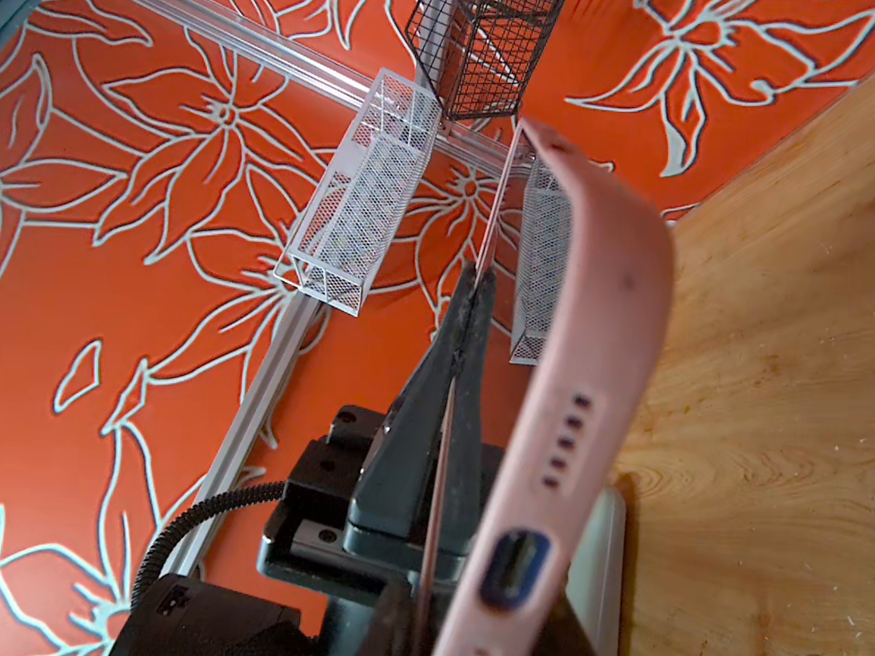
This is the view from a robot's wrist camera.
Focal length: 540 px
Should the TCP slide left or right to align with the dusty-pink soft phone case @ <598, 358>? Right.
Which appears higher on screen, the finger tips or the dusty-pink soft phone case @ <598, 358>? The dusty-pink soft phone case @ <598, 358>.
